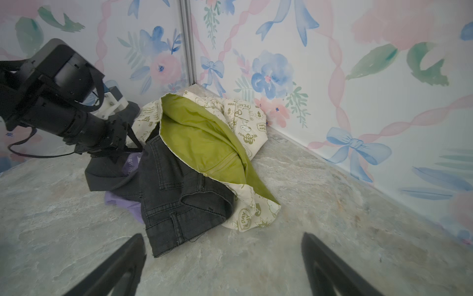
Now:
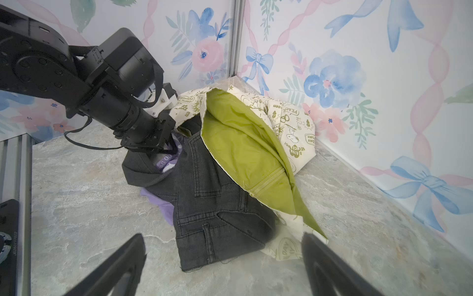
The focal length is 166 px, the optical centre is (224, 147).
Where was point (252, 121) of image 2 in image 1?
[205, 117]
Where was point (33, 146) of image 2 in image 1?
out of view
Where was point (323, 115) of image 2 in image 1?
[271, 105]
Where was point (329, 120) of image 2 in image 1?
[276, 109]
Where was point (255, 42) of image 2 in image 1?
[206, 51]
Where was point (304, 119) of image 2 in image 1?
[255, 111]
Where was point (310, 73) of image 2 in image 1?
[253, 72]
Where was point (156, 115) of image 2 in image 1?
moved
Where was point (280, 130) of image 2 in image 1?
[234, 123]
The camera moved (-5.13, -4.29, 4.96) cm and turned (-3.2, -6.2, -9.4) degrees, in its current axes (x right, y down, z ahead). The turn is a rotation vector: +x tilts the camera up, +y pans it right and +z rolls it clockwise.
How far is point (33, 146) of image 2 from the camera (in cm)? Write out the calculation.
Same point in image 1: out of view, so can't triangulate
Estimated depth ~ 45.1 cm
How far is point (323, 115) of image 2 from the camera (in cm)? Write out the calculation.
Same point in image 1: (271, 105)
Lens distortion: small
Without the rotation = (271, 105) rotated by (3.2, 6.2, 9.4) degrees = (299, 103)
Shift in x = 299 - 323 = -24 px
Pixels from centre = 299 - 224 = 75 px
Depth = (focal length * move right - pixels from centre * move ahead) / shift = (166 * (-5.13) - 75 * 4.96) / (-24) = (-851.58 - 372) / (-24) = -1223.58 / (-24) = 51.0 cm
